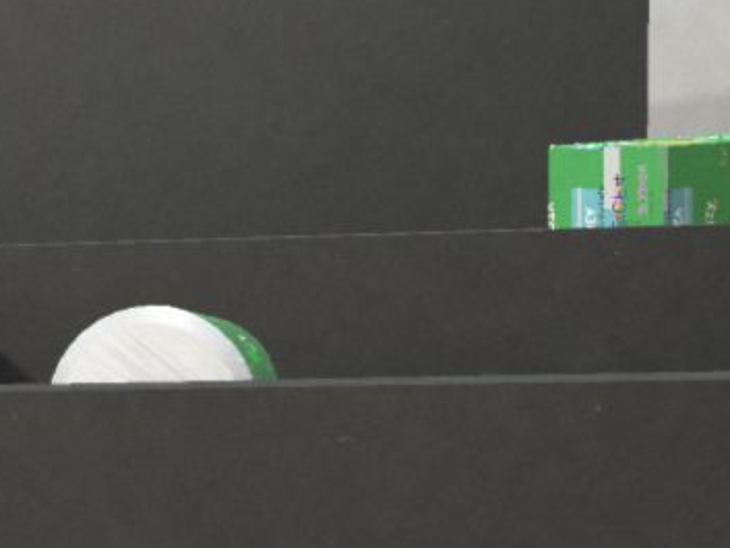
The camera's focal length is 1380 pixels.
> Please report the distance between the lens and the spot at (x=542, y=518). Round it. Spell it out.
twenty-five centimetres
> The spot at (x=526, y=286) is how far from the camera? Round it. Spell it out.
fifty-four centimetres
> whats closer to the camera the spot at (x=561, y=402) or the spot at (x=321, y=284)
the spot at (x=561, y=402)
